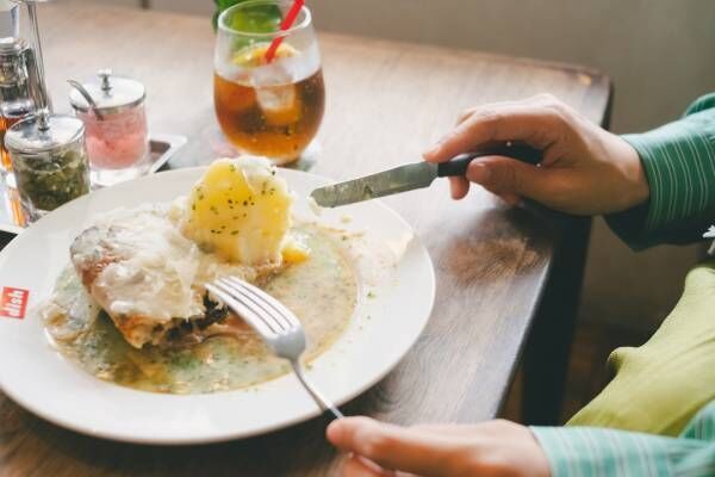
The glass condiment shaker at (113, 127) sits 98 centimetres from the camera.
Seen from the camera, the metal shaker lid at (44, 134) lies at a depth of 91 centimetres.
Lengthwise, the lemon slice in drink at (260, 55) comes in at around 5 centimetres.
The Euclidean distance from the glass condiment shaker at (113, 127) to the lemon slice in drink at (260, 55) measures 12 centimetres.
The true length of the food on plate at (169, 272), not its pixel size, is 20 centimetres.
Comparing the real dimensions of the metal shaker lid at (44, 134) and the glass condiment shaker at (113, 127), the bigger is the glass condiment shaker.
